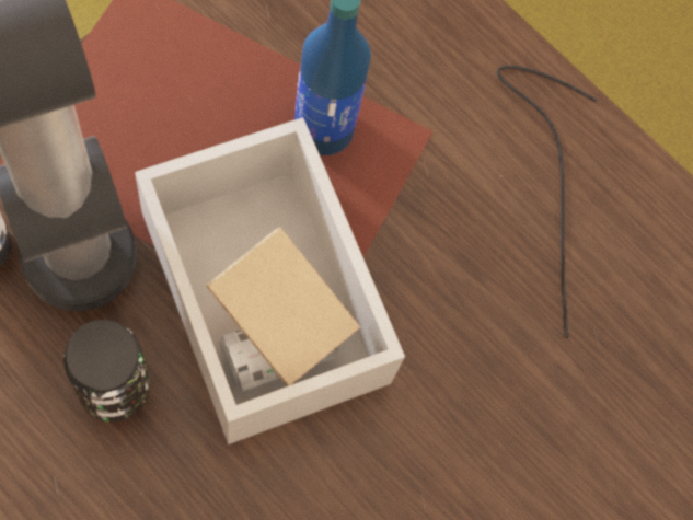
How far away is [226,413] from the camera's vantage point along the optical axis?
1271 mm

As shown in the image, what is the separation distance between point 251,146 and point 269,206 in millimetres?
122

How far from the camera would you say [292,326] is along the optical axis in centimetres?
131.4

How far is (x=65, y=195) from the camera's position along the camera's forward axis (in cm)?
118.5

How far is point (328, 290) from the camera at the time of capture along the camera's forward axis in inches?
52.04

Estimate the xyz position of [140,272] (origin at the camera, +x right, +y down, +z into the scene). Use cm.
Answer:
(-24.3, 1.4, 144.1)

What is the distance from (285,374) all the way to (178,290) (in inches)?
5.76

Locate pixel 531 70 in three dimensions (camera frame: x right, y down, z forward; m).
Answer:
(0.237, -0.242, 1.575)

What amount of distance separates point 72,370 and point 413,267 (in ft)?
1.439

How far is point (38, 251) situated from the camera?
1.240 m

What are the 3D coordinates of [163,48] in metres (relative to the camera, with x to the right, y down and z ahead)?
(-0.231, -0.267, 1.542)

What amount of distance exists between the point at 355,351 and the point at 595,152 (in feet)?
1.330

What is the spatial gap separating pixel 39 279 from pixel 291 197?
0.315 m

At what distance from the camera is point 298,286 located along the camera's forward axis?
4.316 ft

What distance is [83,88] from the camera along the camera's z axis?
101.3 cm

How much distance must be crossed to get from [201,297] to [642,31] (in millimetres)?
1603

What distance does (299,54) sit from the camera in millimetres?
1558

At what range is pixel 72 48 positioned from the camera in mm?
988
